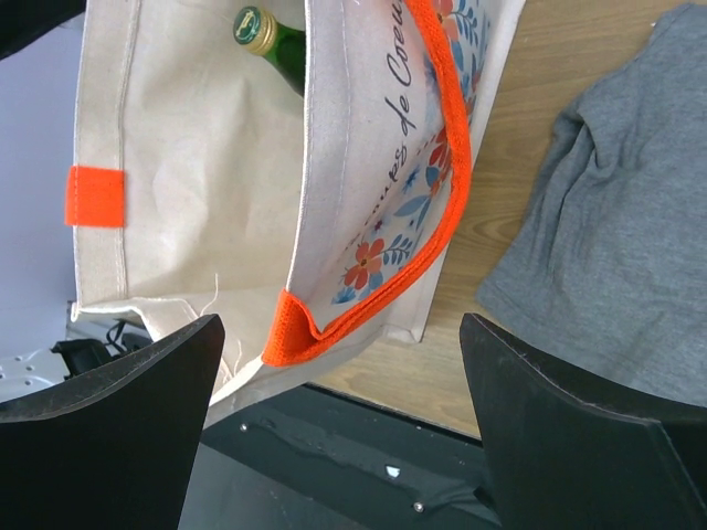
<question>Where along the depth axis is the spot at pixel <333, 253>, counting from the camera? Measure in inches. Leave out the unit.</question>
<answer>8.3</answer>
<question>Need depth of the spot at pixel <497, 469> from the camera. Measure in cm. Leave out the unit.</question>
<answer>11.1</answer>
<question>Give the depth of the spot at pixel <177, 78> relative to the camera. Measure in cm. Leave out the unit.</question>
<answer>31.2</answer>
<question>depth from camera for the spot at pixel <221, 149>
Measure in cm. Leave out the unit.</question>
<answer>34.7</answer>
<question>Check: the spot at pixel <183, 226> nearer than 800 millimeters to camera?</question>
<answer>Yes.</answer>
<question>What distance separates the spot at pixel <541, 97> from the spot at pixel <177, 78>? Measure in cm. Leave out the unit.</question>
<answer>29.0</answer>
